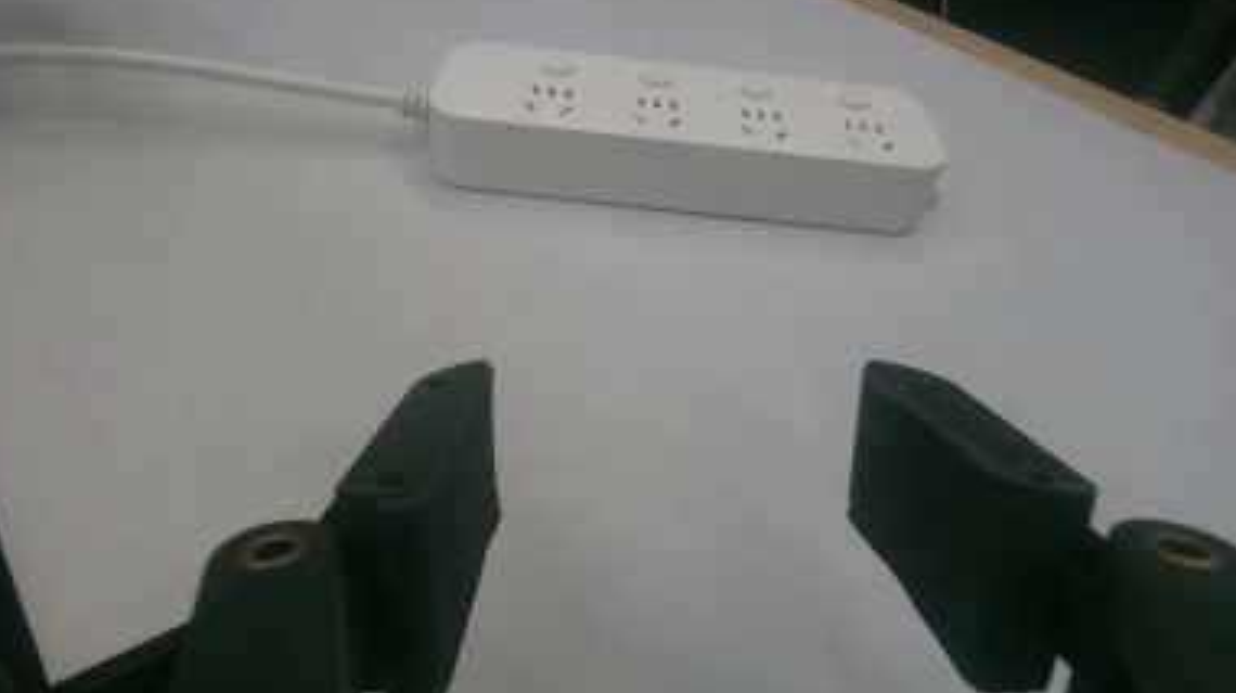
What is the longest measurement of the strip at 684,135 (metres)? Around 0.194 m.
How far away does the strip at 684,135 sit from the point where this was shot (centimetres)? Around 26.4 cm.
